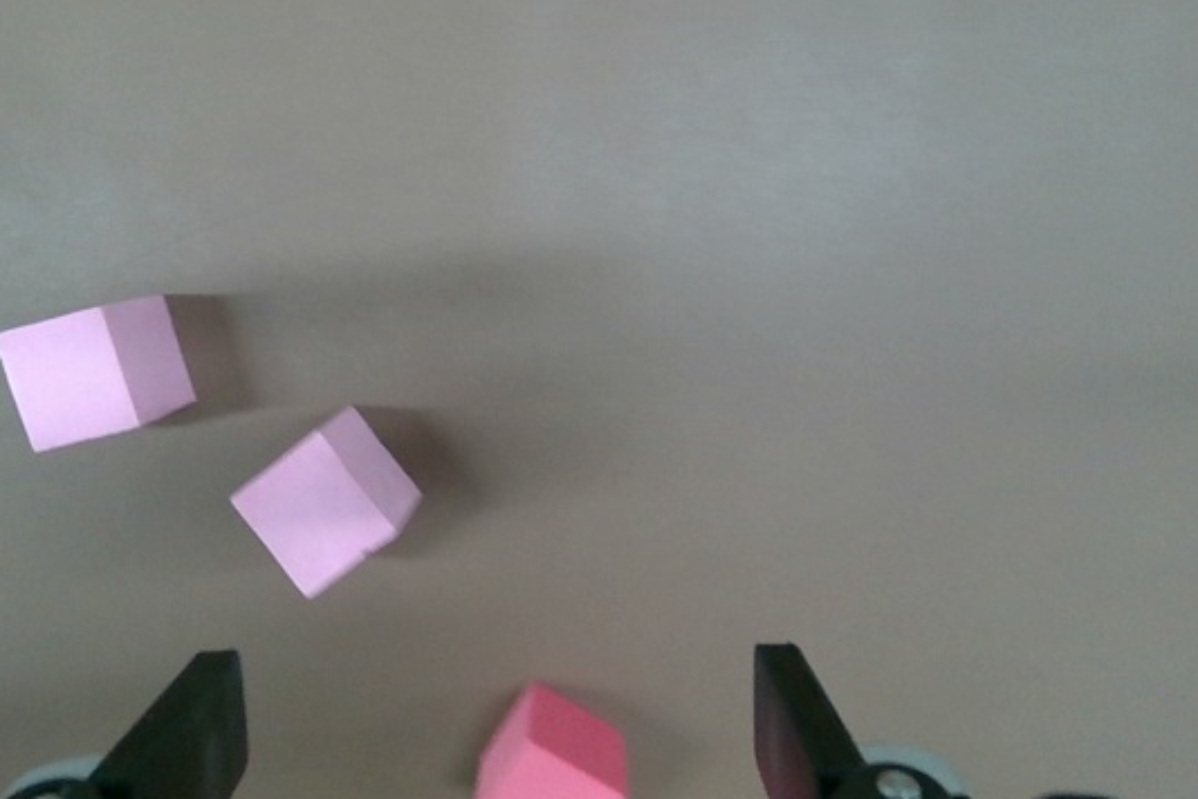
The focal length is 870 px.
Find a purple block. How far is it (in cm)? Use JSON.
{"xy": [333, 501], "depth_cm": 42.5}
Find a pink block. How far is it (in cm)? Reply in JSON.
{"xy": [550, 793], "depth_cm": 44.1}
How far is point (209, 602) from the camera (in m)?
0.502
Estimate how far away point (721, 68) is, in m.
0.446
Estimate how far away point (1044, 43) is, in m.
0.434
